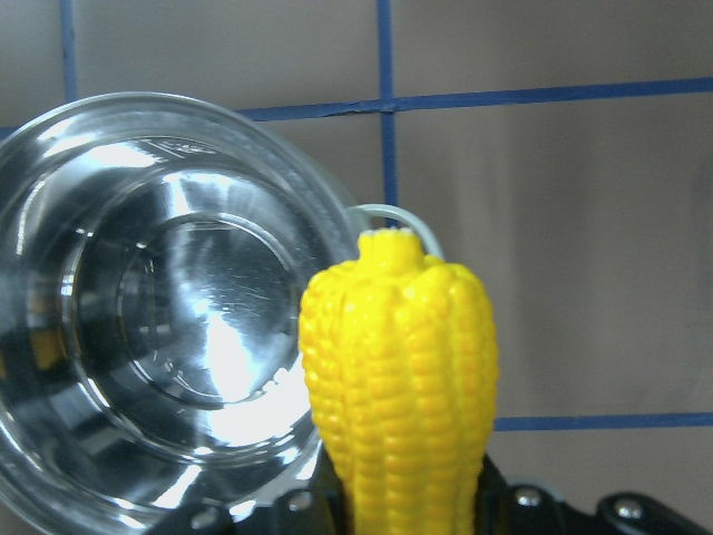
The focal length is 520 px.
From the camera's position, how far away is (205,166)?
320mm

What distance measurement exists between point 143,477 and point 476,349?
0.261 metres

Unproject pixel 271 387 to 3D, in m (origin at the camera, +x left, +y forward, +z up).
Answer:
(0.060, 0.357, -0.081)

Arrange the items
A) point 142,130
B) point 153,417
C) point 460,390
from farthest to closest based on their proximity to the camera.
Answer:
1. point 153,417
2. point 142,130
3. point 460,390

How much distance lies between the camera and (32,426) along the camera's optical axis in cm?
28.7

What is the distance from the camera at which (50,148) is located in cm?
27.1

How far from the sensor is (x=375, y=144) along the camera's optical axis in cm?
37.5

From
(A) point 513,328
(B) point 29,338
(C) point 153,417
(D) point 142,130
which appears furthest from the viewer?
(A) point 513,328

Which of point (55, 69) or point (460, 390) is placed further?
point (55, 69)

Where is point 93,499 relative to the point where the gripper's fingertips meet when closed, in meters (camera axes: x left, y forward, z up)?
(0.152, 0.111, -0.064)

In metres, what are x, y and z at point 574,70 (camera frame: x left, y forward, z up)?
(-0.152, 0.362, 0.139)

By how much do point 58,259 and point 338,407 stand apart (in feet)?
0.892

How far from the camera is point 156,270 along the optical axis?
36.1cm

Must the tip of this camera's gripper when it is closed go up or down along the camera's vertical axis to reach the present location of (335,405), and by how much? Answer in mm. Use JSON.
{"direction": "up", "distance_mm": 25}

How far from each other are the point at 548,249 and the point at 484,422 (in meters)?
0.270

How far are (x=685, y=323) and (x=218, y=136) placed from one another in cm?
33.5

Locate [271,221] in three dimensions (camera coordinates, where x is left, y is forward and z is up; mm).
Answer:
(57, 340, 32)

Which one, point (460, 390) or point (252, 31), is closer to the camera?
point (460, 390)

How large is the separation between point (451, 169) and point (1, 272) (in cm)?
29.0

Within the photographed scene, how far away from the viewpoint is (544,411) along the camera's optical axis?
14.68 inches

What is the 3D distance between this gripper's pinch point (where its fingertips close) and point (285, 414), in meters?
0.196

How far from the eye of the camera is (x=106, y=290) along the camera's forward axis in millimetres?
351

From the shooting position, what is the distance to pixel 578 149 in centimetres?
36.4

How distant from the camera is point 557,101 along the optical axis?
36.4 centimetres

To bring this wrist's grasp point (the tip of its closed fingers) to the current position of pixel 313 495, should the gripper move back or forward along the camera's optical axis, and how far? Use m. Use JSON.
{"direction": "back", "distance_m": 0.044}

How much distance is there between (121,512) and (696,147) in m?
0.427
